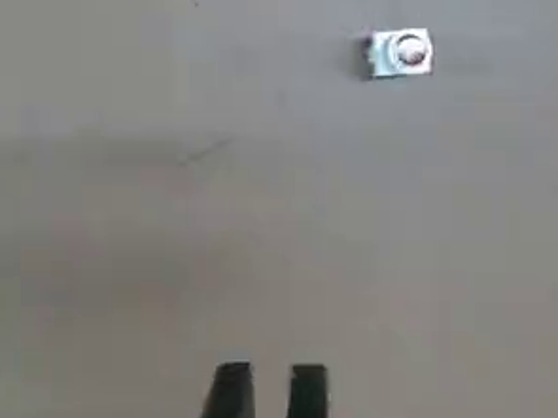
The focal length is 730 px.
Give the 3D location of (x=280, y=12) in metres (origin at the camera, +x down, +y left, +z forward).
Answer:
(-0.146, -0.002, 0.531)

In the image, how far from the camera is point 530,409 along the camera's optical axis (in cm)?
58.8

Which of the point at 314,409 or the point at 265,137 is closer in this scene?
the point at 314,409

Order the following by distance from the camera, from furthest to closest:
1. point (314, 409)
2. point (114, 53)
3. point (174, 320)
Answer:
point (174, 320), point (114, 53), point (314, 409)

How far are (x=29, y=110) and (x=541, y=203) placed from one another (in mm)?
394

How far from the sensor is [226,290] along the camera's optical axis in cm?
57.0

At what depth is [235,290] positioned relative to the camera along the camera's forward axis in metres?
0.570

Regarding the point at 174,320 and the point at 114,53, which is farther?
the point at 174,320

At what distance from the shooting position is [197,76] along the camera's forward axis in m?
0.540

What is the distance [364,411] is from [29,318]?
0.872 ft

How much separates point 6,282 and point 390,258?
0.290 m

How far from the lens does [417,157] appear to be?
1.814 ft

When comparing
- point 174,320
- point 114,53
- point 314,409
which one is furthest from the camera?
point 174,320

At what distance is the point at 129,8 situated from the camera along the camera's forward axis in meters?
0.530

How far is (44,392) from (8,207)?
145 millimetres

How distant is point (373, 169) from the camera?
55.4 centimetres

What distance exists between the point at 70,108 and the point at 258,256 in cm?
17.7

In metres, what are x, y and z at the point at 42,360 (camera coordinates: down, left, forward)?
(0.113, 0.178, 0.577)

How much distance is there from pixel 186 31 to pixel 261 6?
59mm

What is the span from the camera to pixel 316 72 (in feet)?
1.773

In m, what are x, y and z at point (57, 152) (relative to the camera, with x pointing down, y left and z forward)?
(-0.043, 0.163, 0.550)

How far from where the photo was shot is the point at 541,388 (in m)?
0.585

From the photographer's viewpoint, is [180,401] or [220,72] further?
[180,401]
